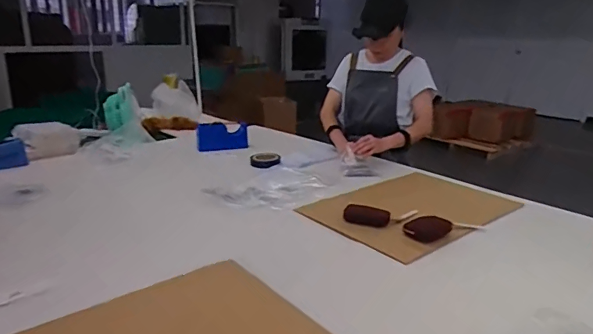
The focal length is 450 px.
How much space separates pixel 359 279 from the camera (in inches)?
40.07

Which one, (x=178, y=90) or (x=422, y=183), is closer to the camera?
(x=422, y=183)

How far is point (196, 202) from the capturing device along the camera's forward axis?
1.639 metres

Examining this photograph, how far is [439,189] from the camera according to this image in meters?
1.223

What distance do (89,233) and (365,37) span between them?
117.2 cm

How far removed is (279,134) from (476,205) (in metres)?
0.836

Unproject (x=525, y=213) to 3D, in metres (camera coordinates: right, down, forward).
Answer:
(0.587, 0.119, 1.152)

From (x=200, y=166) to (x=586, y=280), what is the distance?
123.8cm

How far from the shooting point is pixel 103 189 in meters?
1.502

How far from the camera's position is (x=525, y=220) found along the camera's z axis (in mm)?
1108

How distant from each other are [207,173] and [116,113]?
668mm

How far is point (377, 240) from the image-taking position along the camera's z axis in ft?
3.468

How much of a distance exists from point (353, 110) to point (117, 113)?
1.072 m

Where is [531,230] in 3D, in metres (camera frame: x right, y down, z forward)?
(0.549, 0.149, 1.052)

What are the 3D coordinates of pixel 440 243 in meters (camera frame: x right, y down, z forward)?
(0.331, 0.175, 1.029)

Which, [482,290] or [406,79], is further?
[406,79]

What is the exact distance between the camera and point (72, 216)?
1449 mm

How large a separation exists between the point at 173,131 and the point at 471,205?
4.292 feet

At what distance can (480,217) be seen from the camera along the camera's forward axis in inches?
45.74

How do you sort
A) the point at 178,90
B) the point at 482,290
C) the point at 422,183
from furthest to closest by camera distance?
the point at 178,90, the point at 422,183, the point at 482,290

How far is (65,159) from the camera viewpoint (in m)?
1.588

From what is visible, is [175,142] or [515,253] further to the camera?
[175,142]

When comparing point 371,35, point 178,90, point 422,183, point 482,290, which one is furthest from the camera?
point 178,90
